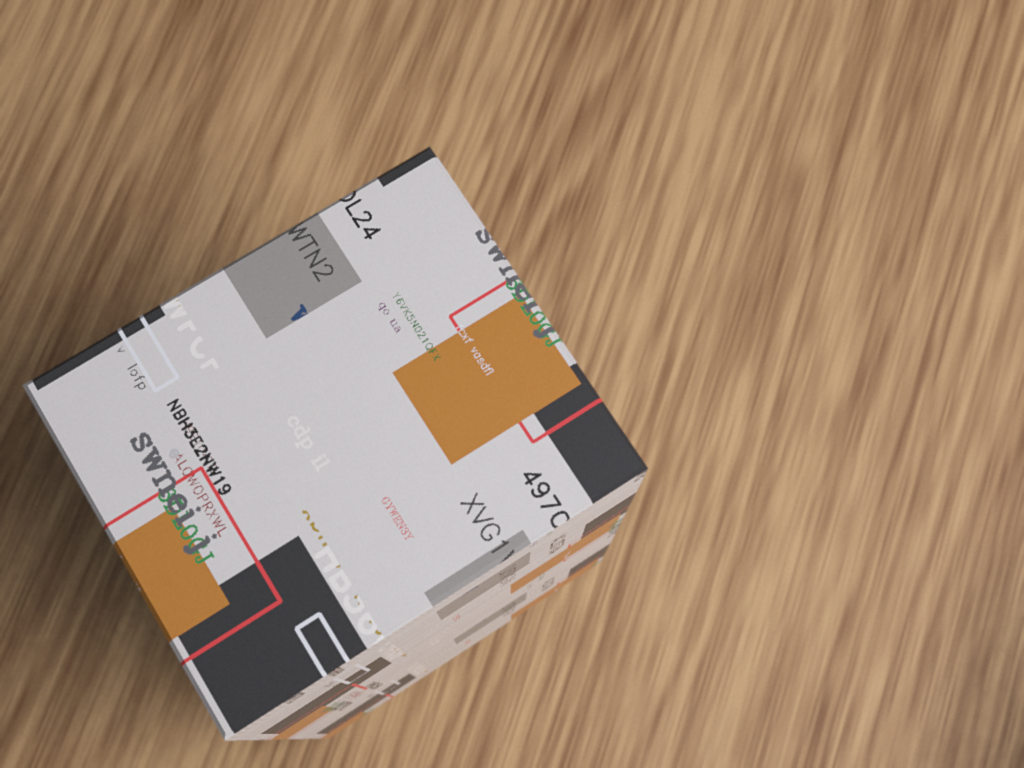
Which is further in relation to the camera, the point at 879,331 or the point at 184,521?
the point at 879,331

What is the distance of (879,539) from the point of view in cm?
34.5

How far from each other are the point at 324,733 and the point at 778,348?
0.152 metres

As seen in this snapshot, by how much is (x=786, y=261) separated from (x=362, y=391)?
17.4 centimetres

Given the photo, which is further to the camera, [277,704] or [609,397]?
[609,397]

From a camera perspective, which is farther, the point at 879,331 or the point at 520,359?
the point at 879,331

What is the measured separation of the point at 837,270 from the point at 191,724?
0.204m

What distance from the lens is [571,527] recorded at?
0.233 meters

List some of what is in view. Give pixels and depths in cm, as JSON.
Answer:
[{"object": "box", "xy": [342, 457], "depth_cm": 22.2}]

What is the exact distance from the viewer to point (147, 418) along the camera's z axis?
223mm

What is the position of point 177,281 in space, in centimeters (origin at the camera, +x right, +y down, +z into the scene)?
(-9.0, -2.8, 36.2)

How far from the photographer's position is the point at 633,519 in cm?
34.6

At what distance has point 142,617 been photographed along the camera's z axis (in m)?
0.340

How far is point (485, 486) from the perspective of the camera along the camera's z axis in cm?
22.1

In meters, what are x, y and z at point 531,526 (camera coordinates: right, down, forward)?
(0.003, 0.023, 0.219)

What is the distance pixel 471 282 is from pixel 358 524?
0.045m

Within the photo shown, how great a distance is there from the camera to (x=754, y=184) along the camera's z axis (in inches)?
14.53

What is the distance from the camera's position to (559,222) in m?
0.366
